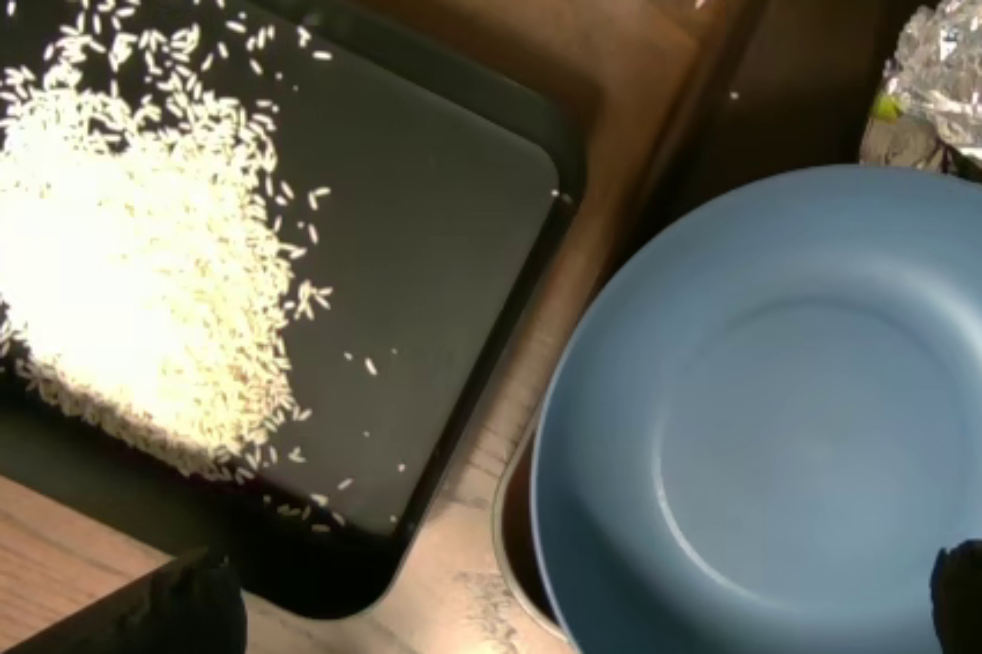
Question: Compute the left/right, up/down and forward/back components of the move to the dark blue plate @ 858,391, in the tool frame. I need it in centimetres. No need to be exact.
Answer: right by 10 cm, down by 7 cm, forward by 17 cm

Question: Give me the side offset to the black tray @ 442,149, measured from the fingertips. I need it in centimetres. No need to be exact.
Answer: left by 5 cm

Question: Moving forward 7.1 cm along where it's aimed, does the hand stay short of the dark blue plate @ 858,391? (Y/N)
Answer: Y

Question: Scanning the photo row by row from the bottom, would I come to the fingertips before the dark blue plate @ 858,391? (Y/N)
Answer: Y

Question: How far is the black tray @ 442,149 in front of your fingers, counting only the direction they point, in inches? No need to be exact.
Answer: 8 in

